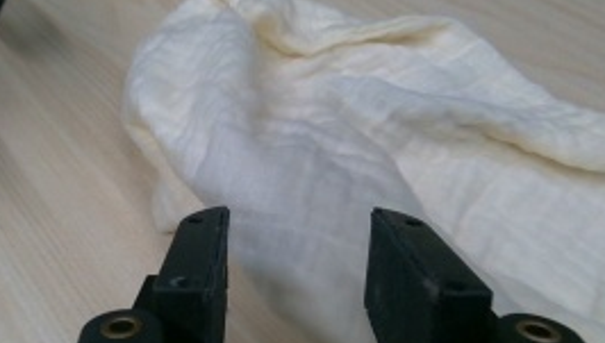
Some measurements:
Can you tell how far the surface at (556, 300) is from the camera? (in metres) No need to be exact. 0.16
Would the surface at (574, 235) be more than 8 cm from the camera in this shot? yes
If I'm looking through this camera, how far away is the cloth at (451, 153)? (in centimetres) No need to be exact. 20
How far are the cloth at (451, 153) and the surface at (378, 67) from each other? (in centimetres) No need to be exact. 5
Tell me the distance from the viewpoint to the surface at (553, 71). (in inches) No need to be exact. 9
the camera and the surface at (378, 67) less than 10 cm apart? no
